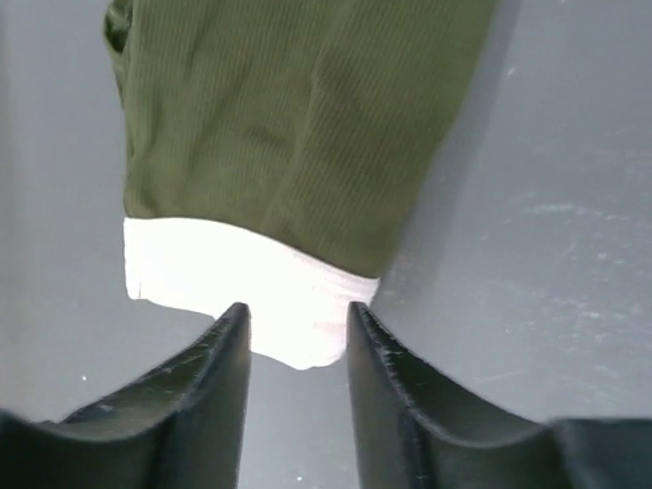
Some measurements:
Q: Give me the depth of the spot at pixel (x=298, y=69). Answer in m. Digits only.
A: 0.195
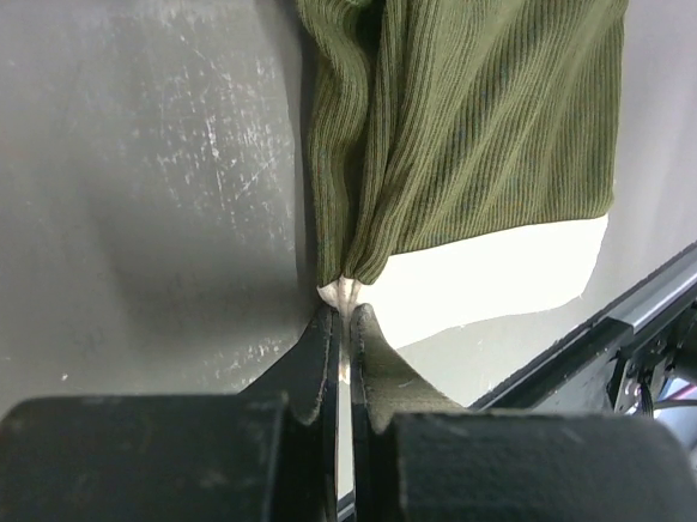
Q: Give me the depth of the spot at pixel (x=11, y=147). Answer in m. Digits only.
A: 0.086
